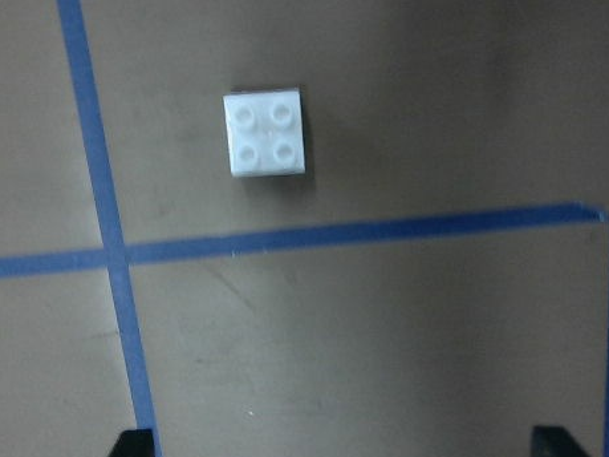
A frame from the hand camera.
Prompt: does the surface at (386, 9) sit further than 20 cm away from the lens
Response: Yes

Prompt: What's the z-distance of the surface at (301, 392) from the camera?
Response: 31.5 cm

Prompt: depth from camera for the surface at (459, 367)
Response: 31.0 cm

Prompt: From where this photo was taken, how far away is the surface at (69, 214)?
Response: 28.7 cm

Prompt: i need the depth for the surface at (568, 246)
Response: 29.2 cm

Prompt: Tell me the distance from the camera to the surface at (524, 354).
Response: 30.8 cm

